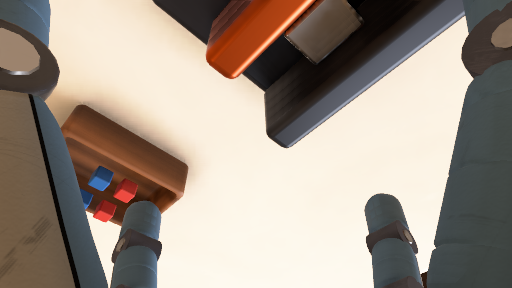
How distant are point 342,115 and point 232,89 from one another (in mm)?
130

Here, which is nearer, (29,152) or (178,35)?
(29,152)

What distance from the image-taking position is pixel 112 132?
0.387 meters

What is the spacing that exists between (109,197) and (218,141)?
0.552 ft

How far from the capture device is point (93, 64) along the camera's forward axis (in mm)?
354

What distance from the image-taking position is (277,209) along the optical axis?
0.512m

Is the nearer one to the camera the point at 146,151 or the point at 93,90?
the point at 93,90

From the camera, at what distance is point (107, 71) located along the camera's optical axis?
1.178 ft

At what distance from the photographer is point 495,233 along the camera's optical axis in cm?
4.4

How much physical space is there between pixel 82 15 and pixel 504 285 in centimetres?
36.4

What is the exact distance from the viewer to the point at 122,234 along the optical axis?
6.32 inches

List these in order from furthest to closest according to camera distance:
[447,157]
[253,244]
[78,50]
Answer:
1. [253,244]
2. [447,157]
3. [78,50]

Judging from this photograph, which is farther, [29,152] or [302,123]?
[302,123]

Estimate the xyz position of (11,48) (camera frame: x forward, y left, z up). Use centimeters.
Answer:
(6.0, 4.3, 1.7)

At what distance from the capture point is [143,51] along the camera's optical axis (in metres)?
0.345

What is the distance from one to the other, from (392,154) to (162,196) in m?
0.300

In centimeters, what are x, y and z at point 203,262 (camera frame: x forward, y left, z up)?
(60.6, 9.2, -20.7)

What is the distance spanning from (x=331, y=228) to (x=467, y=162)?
1.691 ft

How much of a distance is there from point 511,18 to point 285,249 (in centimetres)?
55.9

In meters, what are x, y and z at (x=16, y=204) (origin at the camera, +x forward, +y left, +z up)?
(0.047, 0.032, -0.008)

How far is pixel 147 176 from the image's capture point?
0.390m

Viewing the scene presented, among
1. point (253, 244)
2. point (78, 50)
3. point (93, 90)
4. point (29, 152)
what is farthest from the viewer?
point (253, 244)

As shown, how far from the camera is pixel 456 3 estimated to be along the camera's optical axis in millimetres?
219
